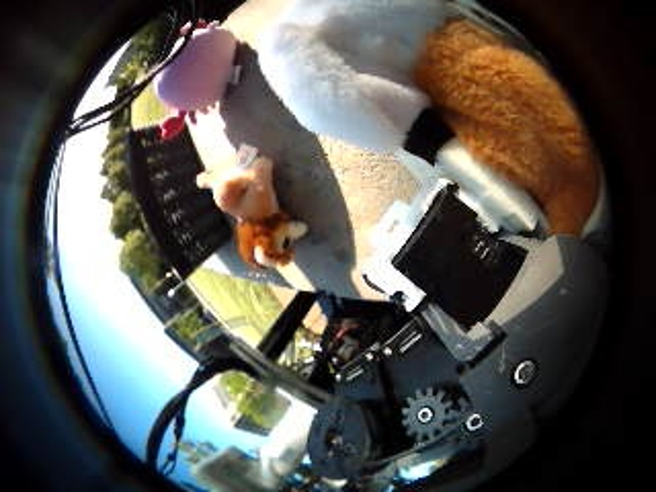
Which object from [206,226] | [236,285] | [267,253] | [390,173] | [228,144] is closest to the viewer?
[390,173]

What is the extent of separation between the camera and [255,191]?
5.62 inches

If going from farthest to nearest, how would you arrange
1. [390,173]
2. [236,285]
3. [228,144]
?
[236,285] > [228,144] > [390,173]

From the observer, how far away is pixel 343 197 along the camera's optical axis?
163 millimetres

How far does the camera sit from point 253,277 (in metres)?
0.421

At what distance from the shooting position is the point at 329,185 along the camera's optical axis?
162 millimetres

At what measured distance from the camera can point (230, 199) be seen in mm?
139

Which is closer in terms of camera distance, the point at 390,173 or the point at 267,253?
the point at 390,173

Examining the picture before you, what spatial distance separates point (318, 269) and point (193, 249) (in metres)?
0.233

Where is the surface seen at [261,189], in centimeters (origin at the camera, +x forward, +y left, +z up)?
(14.4, 6.6, 5.3)

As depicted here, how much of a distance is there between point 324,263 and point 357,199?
0.119 metres

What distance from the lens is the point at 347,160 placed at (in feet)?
0.453

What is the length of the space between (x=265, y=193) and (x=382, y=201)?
0.119 metres

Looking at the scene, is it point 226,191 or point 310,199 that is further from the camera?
point 310,199

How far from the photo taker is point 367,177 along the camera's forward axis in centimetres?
13.9

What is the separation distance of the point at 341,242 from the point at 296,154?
0.393 feet

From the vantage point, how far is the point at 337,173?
150 mm

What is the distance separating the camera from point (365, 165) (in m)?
0.133

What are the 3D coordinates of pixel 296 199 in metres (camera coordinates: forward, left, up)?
(0.191, 0.039, 0.054)

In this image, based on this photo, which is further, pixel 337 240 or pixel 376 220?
pixel 337 240

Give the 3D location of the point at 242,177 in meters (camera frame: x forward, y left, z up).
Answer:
(0.130, 0.080, 0.062)

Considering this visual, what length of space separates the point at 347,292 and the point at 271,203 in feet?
0.621
